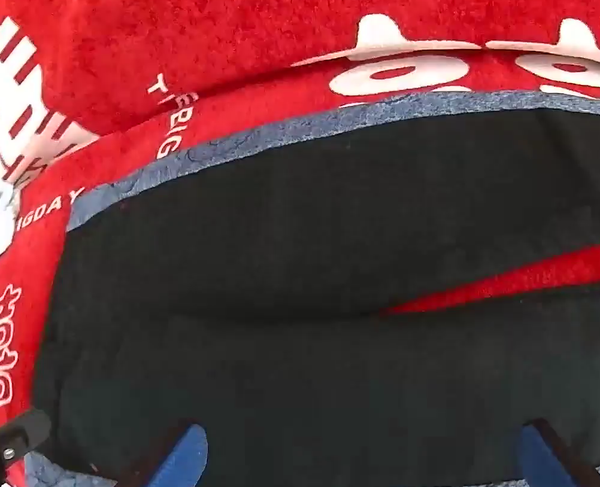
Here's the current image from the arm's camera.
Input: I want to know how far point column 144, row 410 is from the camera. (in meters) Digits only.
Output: 0.237
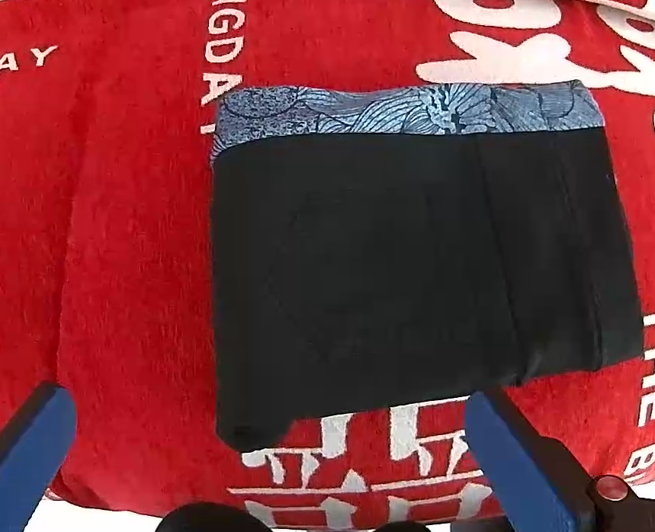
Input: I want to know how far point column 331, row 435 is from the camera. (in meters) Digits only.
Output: 0.324
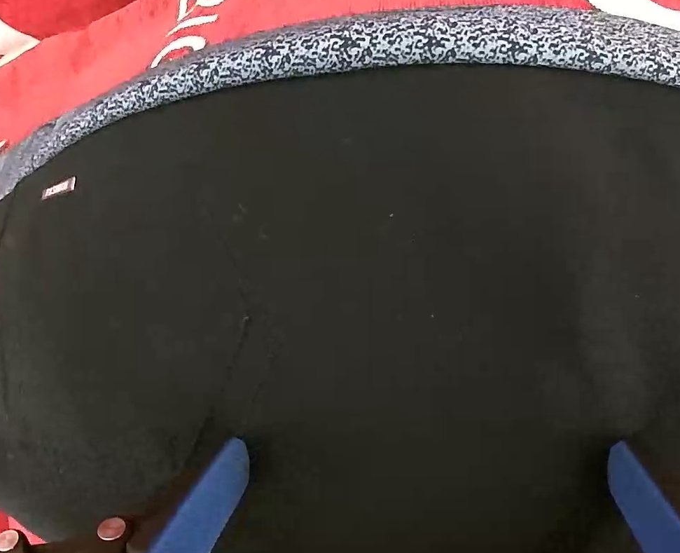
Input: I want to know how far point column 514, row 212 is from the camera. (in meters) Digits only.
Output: 0.112
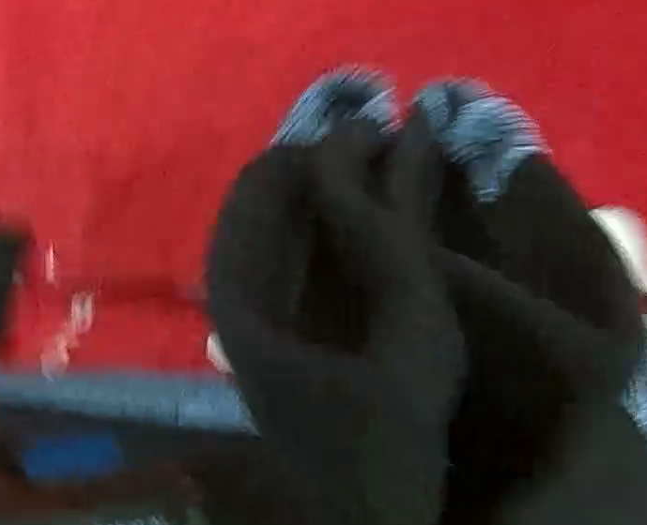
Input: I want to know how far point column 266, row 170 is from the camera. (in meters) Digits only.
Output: 0.127
